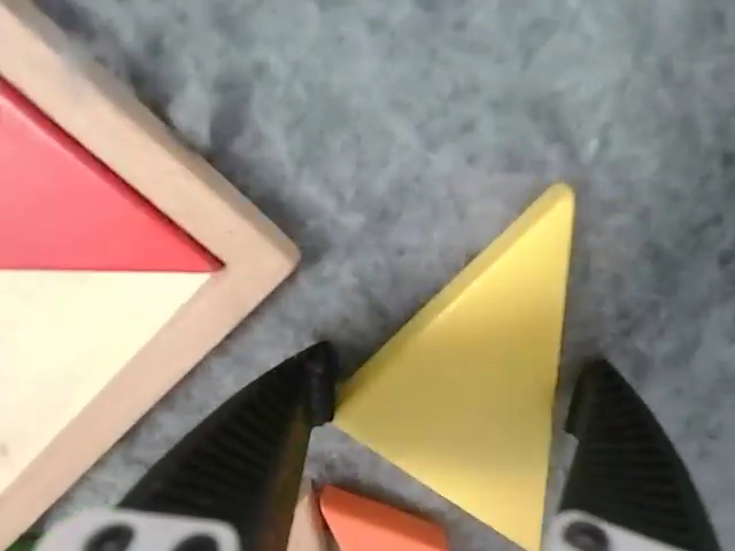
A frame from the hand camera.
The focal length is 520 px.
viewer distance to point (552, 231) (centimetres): 9.3
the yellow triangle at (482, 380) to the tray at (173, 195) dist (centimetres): 7.0
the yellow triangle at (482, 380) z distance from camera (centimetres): 10.8
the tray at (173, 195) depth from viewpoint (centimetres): 9.1
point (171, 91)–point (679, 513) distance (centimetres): 10.7
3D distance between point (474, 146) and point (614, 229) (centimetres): 3.3
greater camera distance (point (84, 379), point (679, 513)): point (84, 379)
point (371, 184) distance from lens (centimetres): 9.9
